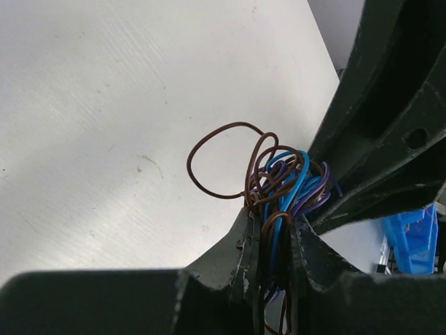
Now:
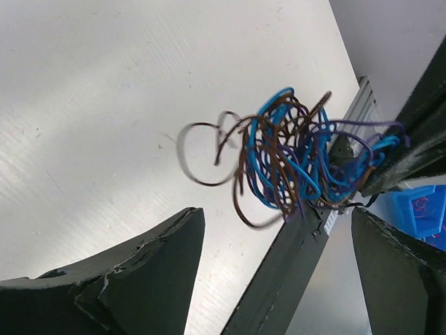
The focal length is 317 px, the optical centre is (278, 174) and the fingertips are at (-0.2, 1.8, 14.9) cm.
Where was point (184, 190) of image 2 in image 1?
[169, 211]
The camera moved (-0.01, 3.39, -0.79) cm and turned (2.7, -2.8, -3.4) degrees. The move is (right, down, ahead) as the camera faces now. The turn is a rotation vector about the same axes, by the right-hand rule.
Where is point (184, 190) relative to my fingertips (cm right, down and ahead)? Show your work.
In image 1: (169, 211)
Lens distortion: small
With the camera's turn undone = (169, 211) rotated by (-2.7, 2.8, 3.4) degrees = (183, 219)
Shift in y = 219 - 190 = 29 px
Pixels from centre = 219 - 174 = 45 px
Depth = (focal length · move down - pixels from centre · move ahead) / shift = (317 · 3.39 - 45 · (-0.79)) / 29 = (1074.63 - (-35.55)) / 29 = 1110.18 / 29 = 38.3 cm
Right of the camera = (x - centre x) · depth / focal length = (184 - 278) · 38.3 / 317 = -11.4 cm
Down from the camera = (y - centre y) · depth / focal length = (190 - 174) · 38.3 / 317 = 1.9 cm
From the fingertips = (right, down, depth) - fingertips = (-11.4, 1.9, 38.3) - (-0.2, 1.8, 14.9) = (-11.2, 0.1, 23.4) cm
Is that point where the fingertips would close? no
